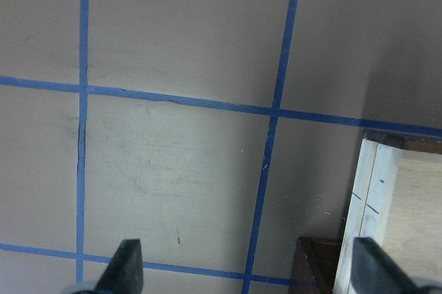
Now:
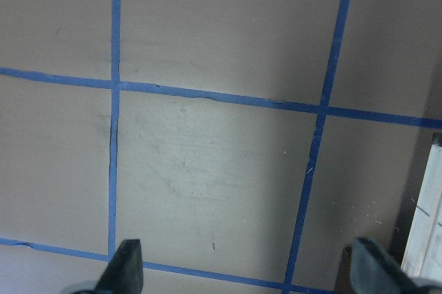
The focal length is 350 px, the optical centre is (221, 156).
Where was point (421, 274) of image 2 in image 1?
hidden
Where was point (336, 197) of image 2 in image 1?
[289, 191]
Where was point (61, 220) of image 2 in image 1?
[29, 220]
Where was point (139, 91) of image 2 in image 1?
[106, 95]
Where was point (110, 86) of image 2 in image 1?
[78, 90]
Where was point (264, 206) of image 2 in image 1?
[225, 201]
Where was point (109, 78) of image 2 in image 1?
[77, 83]
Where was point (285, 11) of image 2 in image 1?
[239, 23]
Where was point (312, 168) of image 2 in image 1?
[267, 165]
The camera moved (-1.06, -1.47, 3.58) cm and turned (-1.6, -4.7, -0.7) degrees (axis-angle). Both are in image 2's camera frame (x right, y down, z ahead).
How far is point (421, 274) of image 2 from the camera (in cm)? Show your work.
Same point in image 1: hidden, so can't triangulate
Depth: about 28.0 cm
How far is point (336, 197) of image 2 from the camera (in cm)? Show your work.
Same point in image 1: (289, 191)
Lens distortion: small
With the camera's turn undone = (289, 191) rotated by (1.6, 4.7, 0.7) degrees = (319, 183)
Parallax in x = 319 - 336 = -17 px
Pixels from centre = 319 - 221 = 98 px
Depth = (focal length * move right - pixels from centre * move ahead) / parallax = (350 * (-1.06) - 98 * 3.58) / (-17) = (-371 - 350.84) / (-17) = -721.84 / (-17) = 42.5 cm
